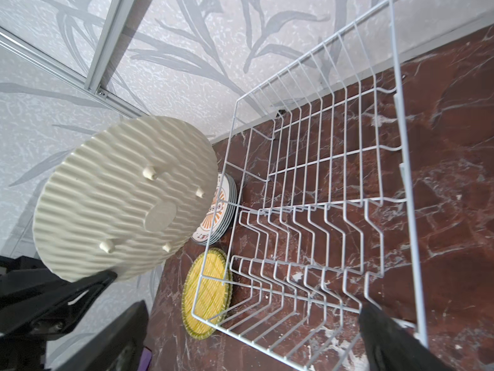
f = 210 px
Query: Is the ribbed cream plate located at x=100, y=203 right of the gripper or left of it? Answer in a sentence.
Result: From the hand's current position, the ribbed cream plate located at x=100, y=203 is to the left.
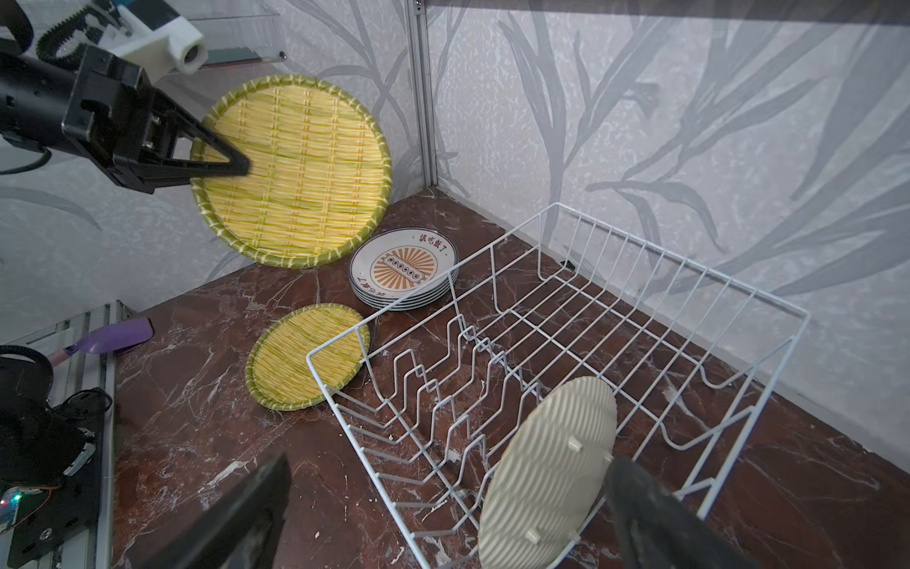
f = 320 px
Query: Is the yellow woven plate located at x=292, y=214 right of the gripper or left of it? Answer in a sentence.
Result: From the hand's current position, the yellow woven plate located at x=292, y=214 is to the left.
